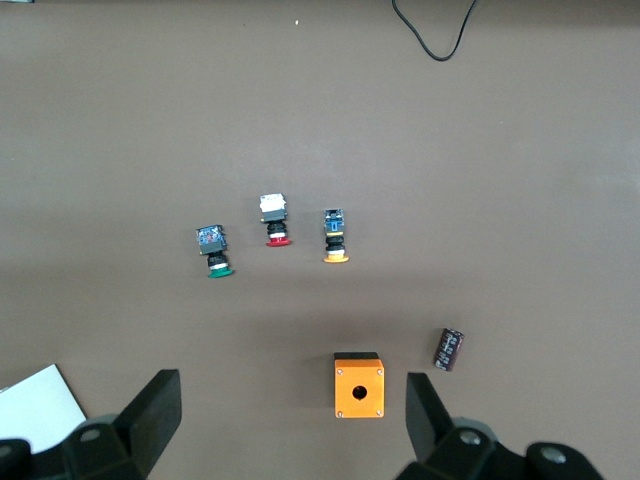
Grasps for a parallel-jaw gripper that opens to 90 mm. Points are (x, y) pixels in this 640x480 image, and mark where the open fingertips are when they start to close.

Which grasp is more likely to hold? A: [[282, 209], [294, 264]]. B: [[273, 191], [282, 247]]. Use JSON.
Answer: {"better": "B", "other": "finger_hits_object"}

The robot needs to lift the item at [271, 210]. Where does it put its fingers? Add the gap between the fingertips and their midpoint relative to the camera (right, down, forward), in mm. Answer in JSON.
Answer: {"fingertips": [[258, 222], [293, 217]], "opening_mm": 56, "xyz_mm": [-72, -34, 604]}

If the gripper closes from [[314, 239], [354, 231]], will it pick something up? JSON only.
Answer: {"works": true}

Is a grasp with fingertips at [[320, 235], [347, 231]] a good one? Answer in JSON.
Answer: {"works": true}

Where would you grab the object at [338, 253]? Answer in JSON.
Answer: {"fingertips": [[318, 235], [348, 234]]}

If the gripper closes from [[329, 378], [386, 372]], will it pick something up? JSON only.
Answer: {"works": true}

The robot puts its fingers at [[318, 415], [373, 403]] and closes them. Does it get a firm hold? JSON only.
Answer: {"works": false, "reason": "finger_hits_object"}

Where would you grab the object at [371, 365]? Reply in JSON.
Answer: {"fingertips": [[328, 383], [386, 382]]}

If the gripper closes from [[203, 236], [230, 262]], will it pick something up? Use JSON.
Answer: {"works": false, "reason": "too_narrow"}

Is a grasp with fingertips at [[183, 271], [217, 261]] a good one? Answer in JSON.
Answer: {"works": false, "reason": "finger_hits_object"}

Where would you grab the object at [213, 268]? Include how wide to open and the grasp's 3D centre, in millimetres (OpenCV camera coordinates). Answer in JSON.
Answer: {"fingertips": [[200, 254], [234, 246]], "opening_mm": 55, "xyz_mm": [-165, 14, 607]}

